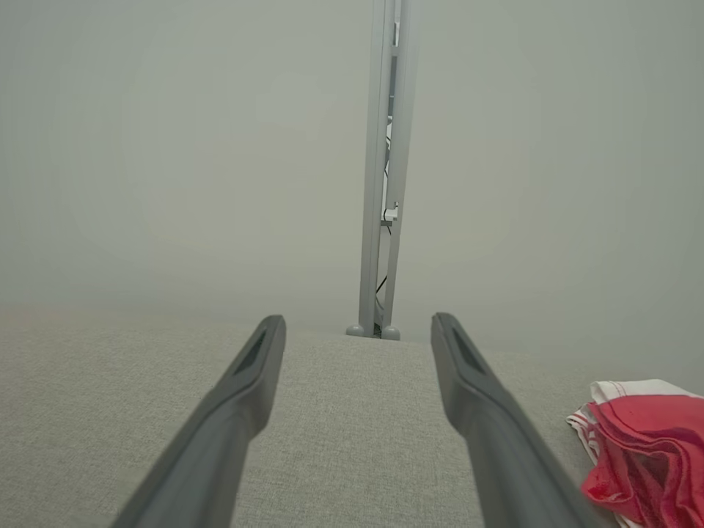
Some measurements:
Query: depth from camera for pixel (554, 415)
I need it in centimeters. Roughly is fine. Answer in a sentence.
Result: Along the camera's viewing axis, pixel (554, 415) is 33 cm out.
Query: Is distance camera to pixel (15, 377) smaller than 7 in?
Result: No
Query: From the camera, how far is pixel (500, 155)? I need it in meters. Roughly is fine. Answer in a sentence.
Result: Measured from the camera, pixel (500, 155) is 0.62 m away.
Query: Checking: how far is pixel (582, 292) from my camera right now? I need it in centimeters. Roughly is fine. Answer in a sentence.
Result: The z-distance from the camera to pixel (582, 292) is 67 cm.
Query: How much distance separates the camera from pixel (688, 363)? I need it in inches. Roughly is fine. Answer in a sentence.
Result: Pixel (688, 363) sits 27 in from the camera.
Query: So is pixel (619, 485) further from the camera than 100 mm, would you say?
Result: Yes
